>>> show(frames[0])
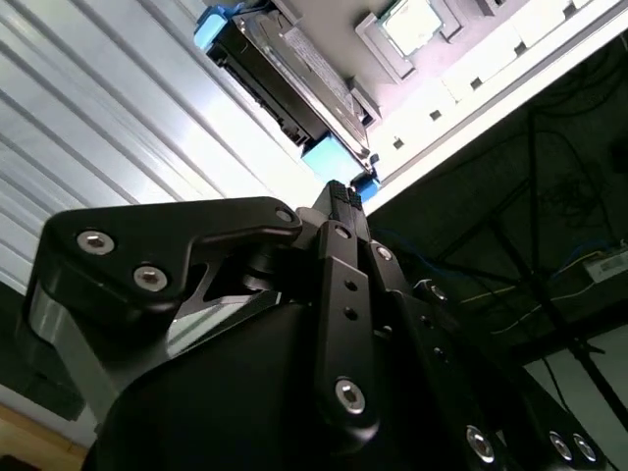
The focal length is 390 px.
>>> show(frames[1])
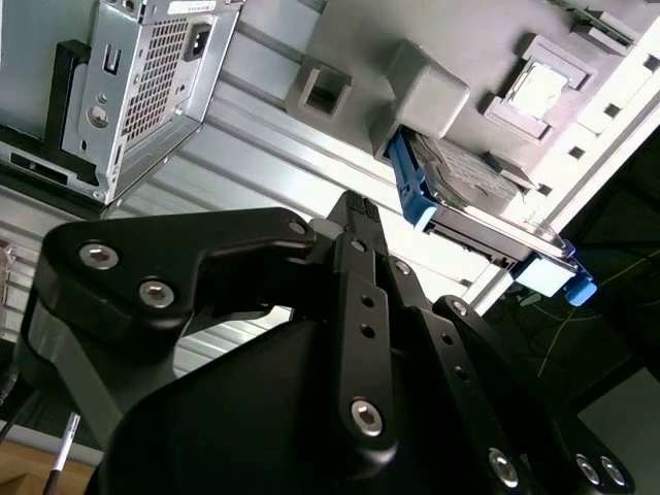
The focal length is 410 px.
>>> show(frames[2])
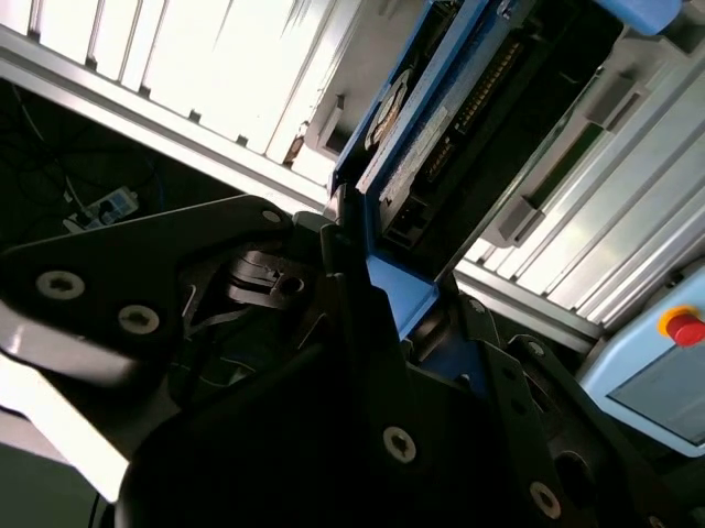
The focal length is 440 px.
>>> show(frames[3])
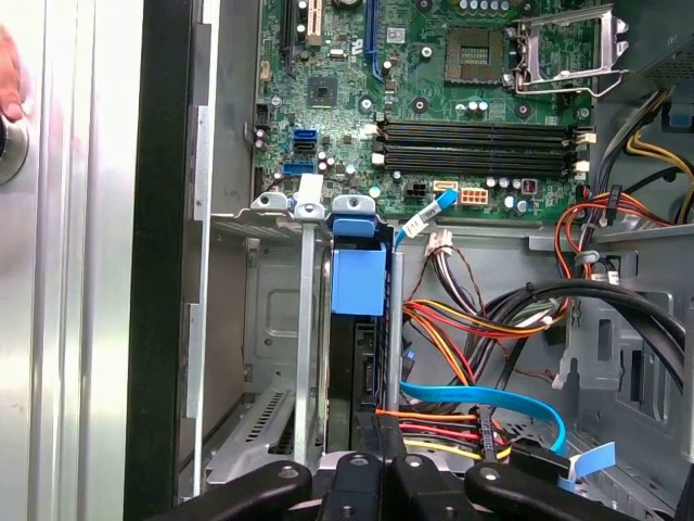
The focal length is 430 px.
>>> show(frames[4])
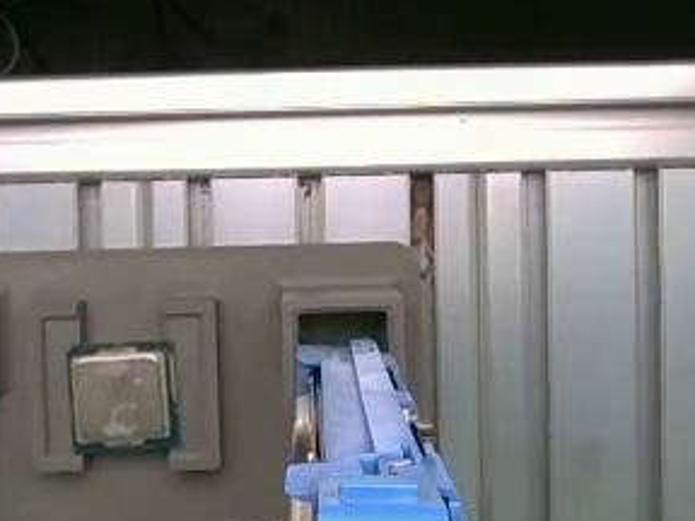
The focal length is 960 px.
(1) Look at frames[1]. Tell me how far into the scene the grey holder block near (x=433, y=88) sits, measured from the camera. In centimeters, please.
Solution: Around 19.2 cm.
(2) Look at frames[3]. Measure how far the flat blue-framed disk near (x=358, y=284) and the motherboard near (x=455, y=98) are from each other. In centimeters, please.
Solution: Around 20.3 cm.
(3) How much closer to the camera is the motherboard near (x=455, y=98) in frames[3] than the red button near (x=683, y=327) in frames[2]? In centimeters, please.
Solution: 7.6 cm.
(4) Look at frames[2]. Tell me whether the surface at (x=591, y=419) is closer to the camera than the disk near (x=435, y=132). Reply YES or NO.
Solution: YES.
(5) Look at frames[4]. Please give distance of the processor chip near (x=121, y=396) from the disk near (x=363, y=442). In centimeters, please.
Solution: Around 17.4 cm.
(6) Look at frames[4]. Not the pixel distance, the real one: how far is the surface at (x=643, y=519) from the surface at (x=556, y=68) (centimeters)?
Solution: Around 16.6 cm.
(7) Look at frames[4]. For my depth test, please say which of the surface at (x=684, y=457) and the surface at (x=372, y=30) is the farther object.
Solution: The surface at (x=372, y=30).
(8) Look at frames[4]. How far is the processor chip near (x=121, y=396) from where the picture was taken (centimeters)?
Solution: Around 32.5 cm.
